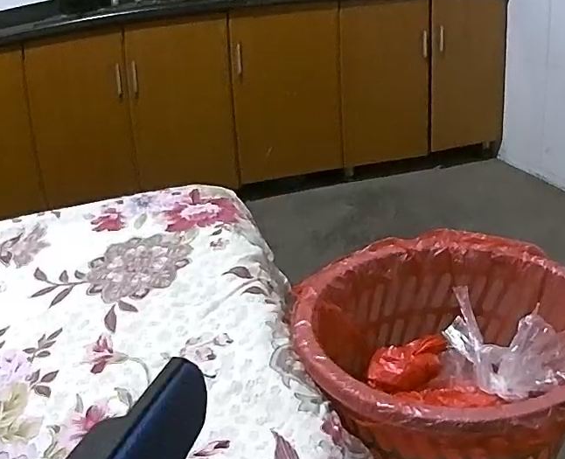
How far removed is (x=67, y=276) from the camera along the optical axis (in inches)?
21.53

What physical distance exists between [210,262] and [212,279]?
0.107 feet

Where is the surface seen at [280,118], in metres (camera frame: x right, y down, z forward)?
(-0.016, -0.412, 1.999)

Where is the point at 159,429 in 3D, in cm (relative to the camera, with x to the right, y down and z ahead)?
(-2.7, 4.0, 10.3)

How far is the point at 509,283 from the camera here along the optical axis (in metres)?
0.531

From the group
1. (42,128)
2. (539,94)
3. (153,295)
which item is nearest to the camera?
(153,295)

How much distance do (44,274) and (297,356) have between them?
313mm

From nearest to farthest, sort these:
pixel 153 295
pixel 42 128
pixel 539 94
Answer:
pixel 153 295 → pixel 42 128 → pixel 539 94

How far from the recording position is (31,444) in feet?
1.070

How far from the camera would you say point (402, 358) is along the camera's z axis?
20.20 inches

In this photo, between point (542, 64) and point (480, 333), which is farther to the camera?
point (542, 64)

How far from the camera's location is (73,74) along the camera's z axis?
1755 millimetres

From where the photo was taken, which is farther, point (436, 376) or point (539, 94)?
point (539, 94)

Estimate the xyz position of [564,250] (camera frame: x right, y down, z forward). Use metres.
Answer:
(0.855, 0.071, 1.487)

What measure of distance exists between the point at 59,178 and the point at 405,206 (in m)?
1.286

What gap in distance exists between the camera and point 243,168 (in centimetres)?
203.9

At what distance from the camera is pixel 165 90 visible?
6.095 feet

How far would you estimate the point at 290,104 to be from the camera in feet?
6.528

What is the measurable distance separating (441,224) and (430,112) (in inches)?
23.76

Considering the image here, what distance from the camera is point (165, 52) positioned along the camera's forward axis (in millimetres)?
1809

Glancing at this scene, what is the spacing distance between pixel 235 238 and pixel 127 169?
143.0 centimetres

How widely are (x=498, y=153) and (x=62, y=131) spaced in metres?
1.853
